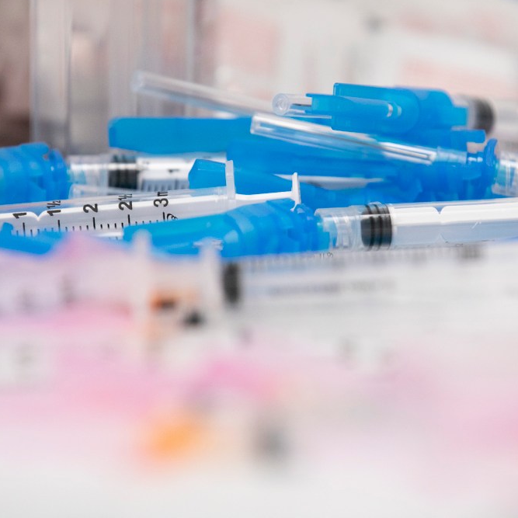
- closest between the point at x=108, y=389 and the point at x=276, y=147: the point at x=108, y=389
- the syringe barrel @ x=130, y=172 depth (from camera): 28.0 cm
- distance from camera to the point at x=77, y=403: 16.4 cm
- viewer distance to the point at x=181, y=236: 22.1 cm
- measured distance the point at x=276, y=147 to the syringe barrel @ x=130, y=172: 4.4 cm
